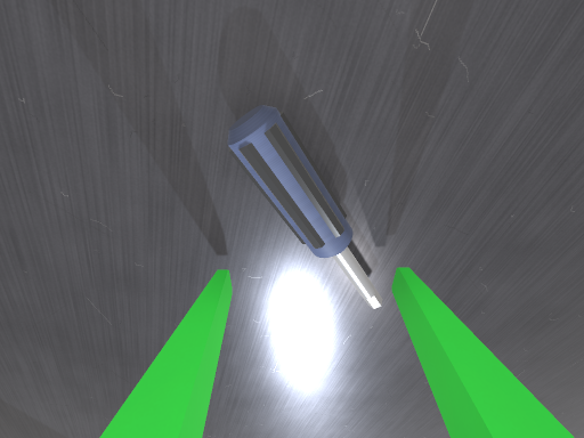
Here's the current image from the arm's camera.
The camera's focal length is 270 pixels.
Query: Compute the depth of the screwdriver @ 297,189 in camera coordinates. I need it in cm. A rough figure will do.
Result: 9 cm
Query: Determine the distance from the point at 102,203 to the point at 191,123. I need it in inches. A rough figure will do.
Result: 2 in
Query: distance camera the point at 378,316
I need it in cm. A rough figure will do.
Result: 16 cm
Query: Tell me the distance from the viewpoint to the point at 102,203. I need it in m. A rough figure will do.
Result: 0.11 m
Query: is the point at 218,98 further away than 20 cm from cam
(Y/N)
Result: N
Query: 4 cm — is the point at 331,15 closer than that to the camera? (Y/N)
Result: N
